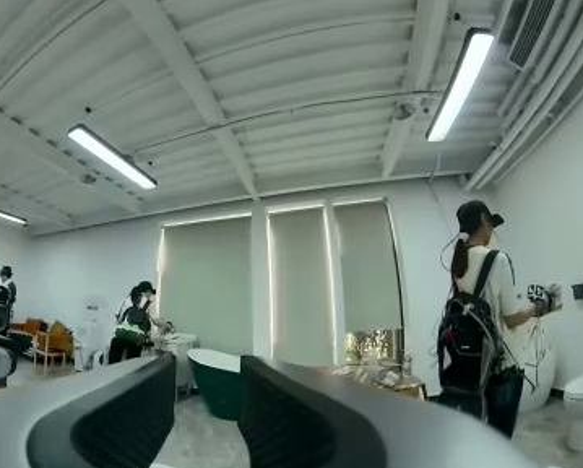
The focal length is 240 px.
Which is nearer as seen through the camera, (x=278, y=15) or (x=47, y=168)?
(x=278, y=15)

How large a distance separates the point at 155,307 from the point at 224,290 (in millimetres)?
1132

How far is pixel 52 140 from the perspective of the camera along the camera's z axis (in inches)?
67.15

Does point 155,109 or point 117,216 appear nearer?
point 155,109

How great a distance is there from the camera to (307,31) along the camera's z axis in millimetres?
1481

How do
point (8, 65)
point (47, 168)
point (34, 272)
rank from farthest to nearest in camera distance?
1. point (34, 272)
2. point (47, 168)
3. point (8, 65)

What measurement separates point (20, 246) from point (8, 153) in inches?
141.76

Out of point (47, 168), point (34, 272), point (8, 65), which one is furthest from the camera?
point (34, 272)

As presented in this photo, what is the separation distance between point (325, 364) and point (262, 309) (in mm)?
1038

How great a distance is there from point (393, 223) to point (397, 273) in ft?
2.068

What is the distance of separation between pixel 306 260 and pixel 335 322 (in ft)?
2.791

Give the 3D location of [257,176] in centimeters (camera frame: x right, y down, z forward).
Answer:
(-43.4, -77.6, 325.5)

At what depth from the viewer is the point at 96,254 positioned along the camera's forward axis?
330.3 centimetres

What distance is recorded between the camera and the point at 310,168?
10.675ft

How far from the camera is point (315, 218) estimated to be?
11.340 feet

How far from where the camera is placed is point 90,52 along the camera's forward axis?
3.644 ft

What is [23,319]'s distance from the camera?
2.886 m

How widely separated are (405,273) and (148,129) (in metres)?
3.335

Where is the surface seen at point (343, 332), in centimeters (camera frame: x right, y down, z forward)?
(66.2, 116.3, 296.8)

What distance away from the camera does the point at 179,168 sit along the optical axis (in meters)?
2.758

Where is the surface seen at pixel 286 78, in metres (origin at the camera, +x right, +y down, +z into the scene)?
(0.025, -1.260, 1.869)

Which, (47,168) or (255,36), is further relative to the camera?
(47,168)

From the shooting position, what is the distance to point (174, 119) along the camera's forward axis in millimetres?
1995
